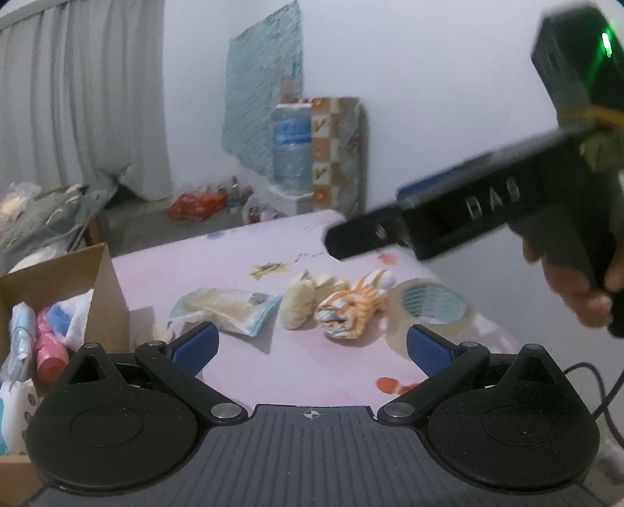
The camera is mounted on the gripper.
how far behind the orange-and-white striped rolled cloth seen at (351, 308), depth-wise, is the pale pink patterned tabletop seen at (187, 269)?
roughly 0.16 metres

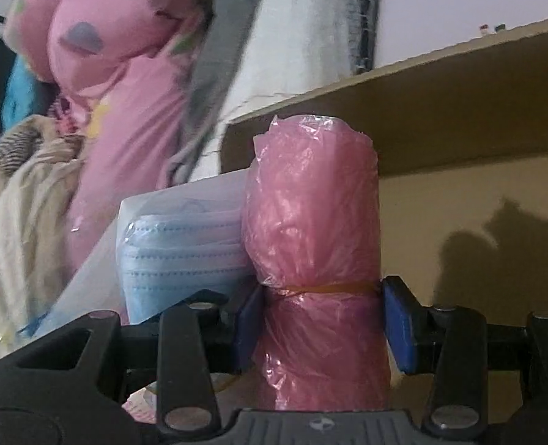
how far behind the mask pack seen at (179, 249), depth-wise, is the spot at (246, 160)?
roughly 0.13 metres

